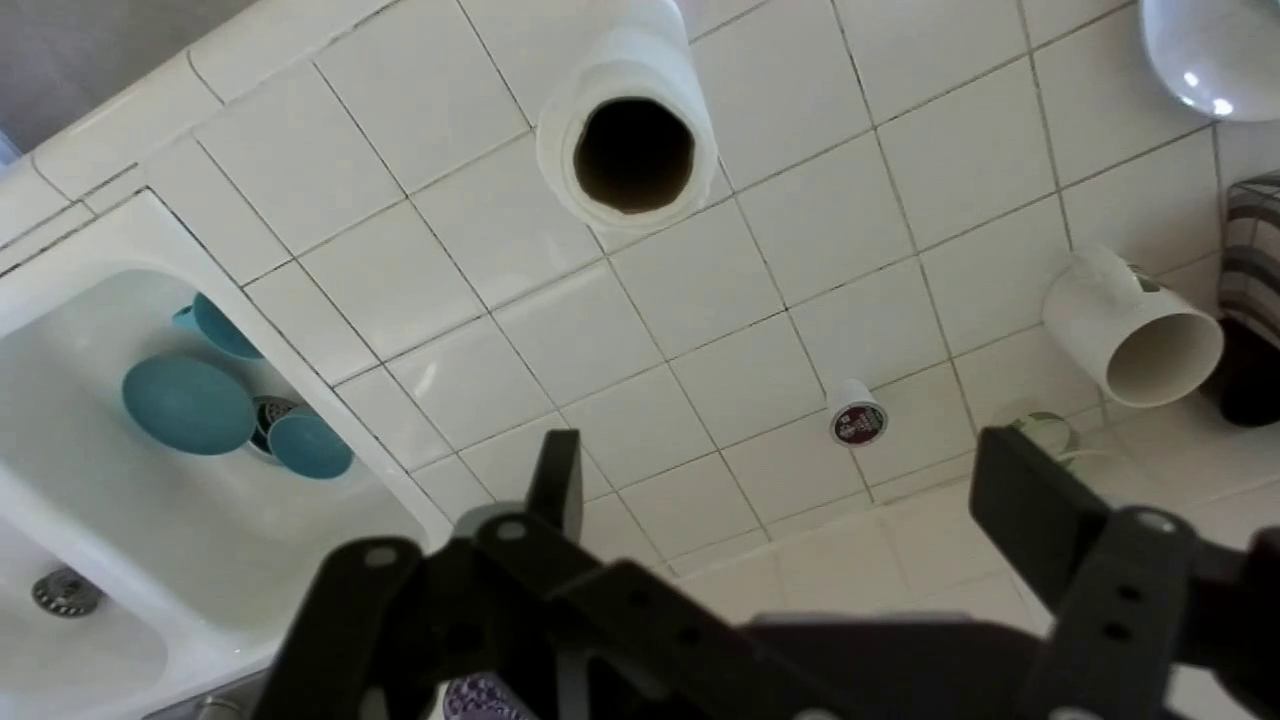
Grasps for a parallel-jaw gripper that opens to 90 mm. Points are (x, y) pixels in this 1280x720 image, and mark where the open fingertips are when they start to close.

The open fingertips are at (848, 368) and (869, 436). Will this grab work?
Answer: Yes

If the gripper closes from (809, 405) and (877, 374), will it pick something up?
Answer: Yes

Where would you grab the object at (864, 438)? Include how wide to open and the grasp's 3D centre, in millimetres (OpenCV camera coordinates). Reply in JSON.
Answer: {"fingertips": [[813, 420], [887, 392]], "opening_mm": 70, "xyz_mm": [185, 37, 663]}

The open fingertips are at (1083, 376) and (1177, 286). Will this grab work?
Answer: Yes

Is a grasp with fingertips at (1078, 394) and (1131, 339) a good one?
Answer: Yes

